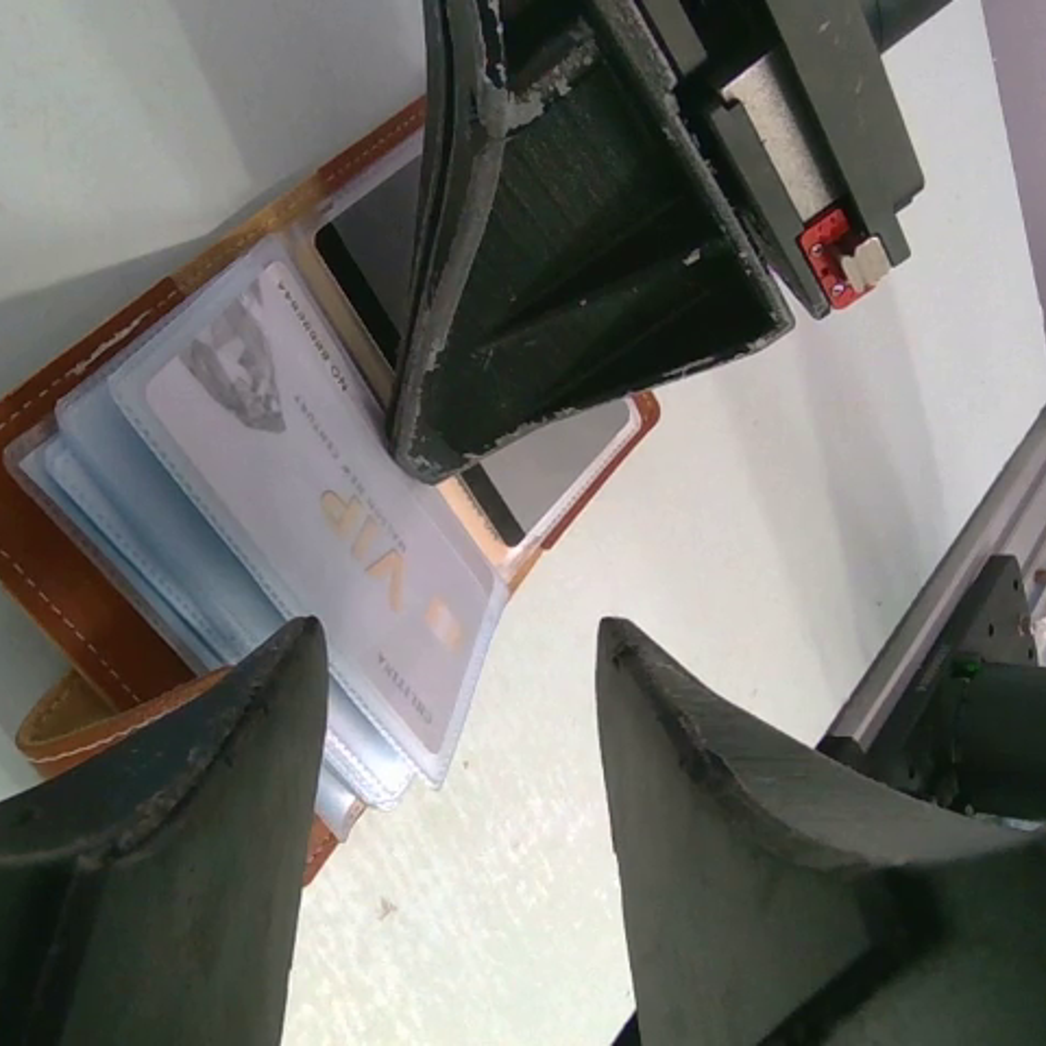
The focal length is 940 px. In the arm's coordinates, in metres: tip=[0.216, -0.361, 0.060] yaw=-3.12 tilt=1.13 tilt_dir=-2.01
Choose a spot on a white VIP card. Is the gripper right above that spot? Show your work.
White VIP card: at (242, 397)
Spot straight below the gripper: (281, 628)
Gap right in the image ~ -0.018 m
Gap up in the image ~ 0.041 m
Image right, in the arm's axes = (cos(yaw), sin(yaw)) = (cos(-3.12), sin(-3.12)) = (-1.000, -0.022)
Image up, in the arm's axes = (-sin(yaw), cos(yaw)) = (0.022, -1.000)
Move = gap right * image right + gap up * image up = -0.018 * (-1.000, -0.022) + 0.041 * (0.022, -1.000) = (0.019, -0.041) m
Goal = tip + move = (0.216, -0.361) + (0.019, -0.041) = (0.235, -0.402) m
Distance to move = sqrt(0.019**2 + (-0.041)**2) = 0.045 m
Lined up (within 0.02 m)? 0.045 >= 0.02, so no
